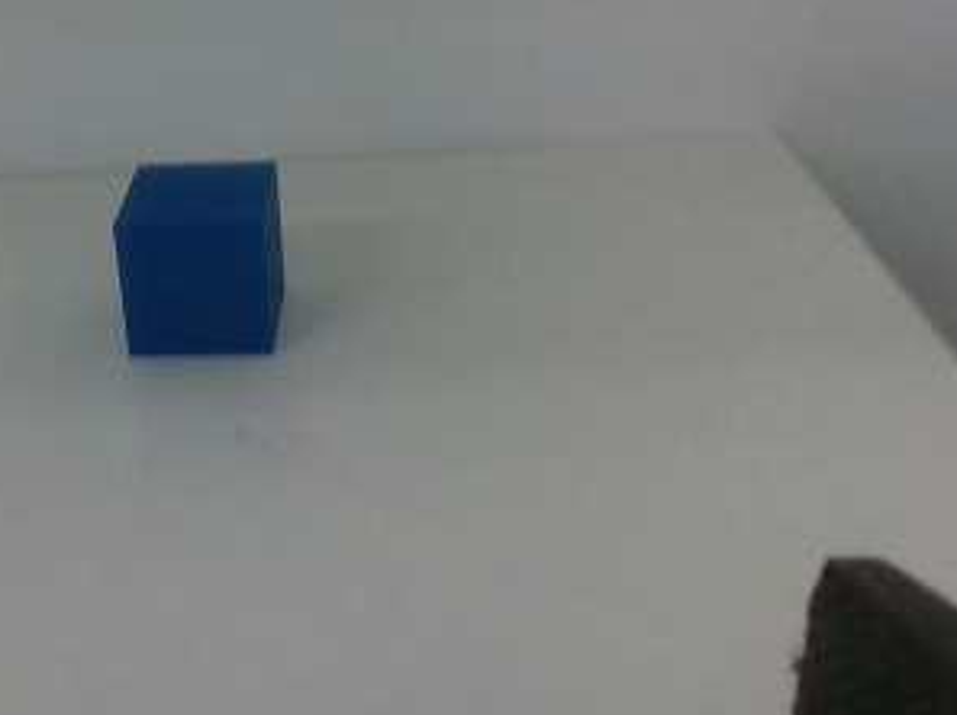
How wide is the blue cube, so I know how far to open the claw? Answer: ~5.5 cm
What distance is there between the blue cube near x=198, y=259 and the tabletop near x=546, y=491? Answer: ~13.6 cm
